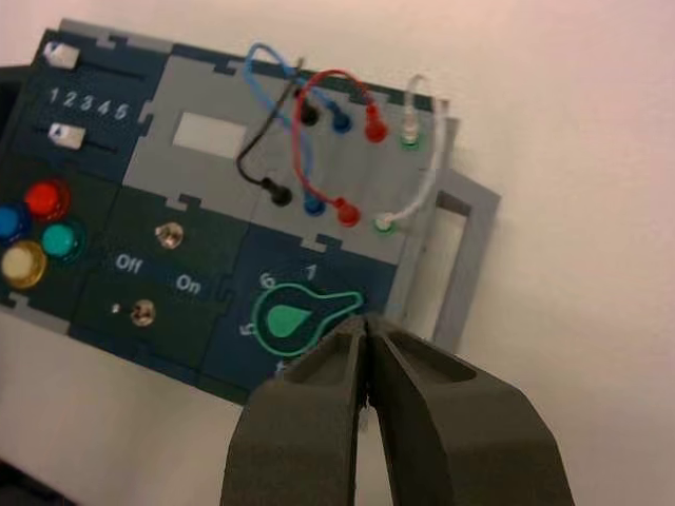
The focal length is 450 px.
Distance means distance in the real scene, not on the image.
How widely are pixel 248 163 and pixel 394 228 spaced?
10.6cm

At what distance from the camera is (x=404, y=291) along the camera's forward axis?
10.50 inches

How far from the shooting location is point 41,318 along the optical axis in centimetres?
30.5

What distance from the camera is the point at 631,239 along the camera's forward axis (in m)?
0.324

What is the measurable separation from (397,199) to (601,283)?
0.560 feet

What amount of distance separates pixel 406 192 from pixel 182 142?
0.513 feet

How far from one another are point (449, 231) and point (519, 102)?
13.6 cm

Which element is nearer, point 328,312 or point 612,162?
point 328,312

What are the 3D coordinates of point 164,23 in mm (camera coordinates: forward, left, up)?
(425, 165, 219)

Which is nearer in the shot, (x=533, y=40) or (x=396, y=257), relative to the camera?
(x=396, y=257)

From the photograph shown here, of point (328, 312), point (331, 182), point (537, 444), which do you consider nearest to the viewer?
point (537, 444)

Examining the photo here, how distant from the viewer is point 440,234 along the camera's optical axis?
30.5 cm

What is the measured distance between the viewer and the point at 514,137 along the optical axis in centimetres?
35.1

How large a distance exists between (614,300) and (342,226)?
0.206 m

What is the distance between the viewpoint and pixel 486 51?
1.202 feet

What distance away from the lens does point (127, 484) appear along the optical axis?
0.359 metres

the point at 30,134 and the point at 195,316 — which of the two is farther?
the point at 30,134

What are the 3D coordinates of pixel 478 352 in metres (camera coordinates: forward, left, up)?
(0.330, -0.104, -0.074)

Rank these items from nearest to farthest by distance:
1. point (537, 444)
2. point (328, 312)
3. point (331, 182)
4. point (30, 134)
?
1. point (537, 444)
2. point (328, 312)
3. point (331, 182)
4. point (30, 134)

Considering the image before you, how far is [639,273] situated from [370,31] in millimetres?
288

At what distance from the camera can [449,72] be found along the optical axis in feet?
1.210

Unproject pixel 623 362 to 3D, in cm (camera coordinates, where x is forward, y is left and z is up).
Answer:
(31.2, -20.1, -7.7)

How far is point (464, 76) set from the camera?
14.41 inches
